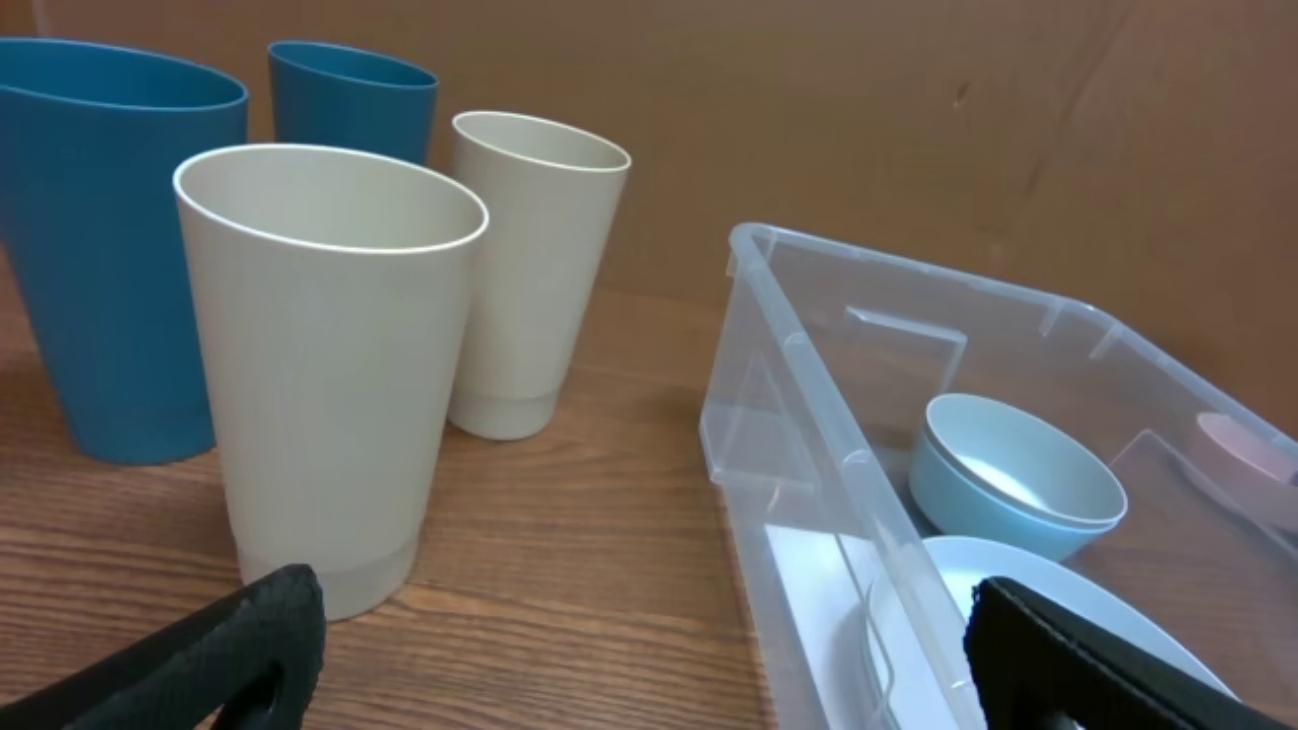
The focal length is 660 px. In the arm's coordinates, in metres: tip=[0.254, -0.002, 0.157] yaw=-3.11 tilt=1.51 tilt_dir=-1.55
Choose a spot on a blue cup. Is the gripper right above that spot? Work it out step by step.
Blue cup: pixel (114, 112)
Going straight down, the gripper lands: below the picture
Gap right in the picture ~ -0.187 m
Gap up in the picture ~ 0.167 m
Picture right, in the arm's axes = (cos(yaw), sin(yaw)) = (cos(-3.11), sin(-3.11)) = (-1.000, -0.032)
Picture up, in the arm's axes = (-sin(yaw), cos(yaw)) = (0.032, -1.000)
Move = gap right * picture right + gap up * picture up = -0.187 * (-1.000, -0.032) + 0.167 * (0.032, -1.000) = (0.192, -0.161) m
Goal = tip + move = (0.254, -0.002) + (0.192, -0.161) = (0.446, -0.163) m
Distance to move = sqrt(0.192**2 + (-0.161)**2) = 0.251 m
Lined up (within 0.02 m)? 0.251 >= 0.02, so no
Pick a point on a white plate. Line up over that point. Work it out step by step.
White plate: pixel (970, 558)
Going straight down, the gripper lands: below the picture
Gap right in the picture ~ 0.203 m
Gap up in the picture ~ 0.177 m
Picture right, in the arm's axes = (cos(yaw), sin(yaw)) = (cos(-3.11), sin(-3.11)) = (-1.000, -0.032)
Picture up, in the arm's axes = (-sin(yaw), cos(yaw)) = (0.032, -1.000)
Move = gap right * picture right + gap up * picture up = 0.203 * (-1.000, -0.032) + 0.177 * (0.032, -1.000) = (-0.197, -0.183) m
Goal = tip + move = (0.254, -0.002) + (-0.197, -0.183) = (0.057, -0.185) m
Distance to move = sqrt((-0.197)**2 + (-0.183)**2) = 0.269 m
Lined up before the move (within 0.02 m)? 0.269 >= 0.02, so no
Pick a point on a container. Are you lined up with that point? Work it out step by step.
Container: pixel (867, 331)
Going straight down, the gripper lands: below the picture
Gap right in the picture ~ 0.168 m
Gap up in the picture ~ 0.327 m
Picture right, in the arm's axes = (cos(yaw), sin(yaw)) = (cos(-3.11), sin(-3.11)) = (-1.000, -0.032)
Picture up, in the arm's axes = (-sin(yaw), cos(yaw)) = (0.032, -1.000)
Move = gap right * picture right + gap up * picture up = 0.168 * (-1.000, -0.032) + 0.327 * (0.032, -1.000) = (-0.158, -0.332) m
Goal = tip + move = (0.254, -0.002) + (-0.158, -0.332) = (0.096, -0.334) m
Distance to move = sqrt((-0.158)**2 + (-0.332)**2) = 0.368 m
Lined up (within 0.02 m)? 0.368 >= 0.02, so no
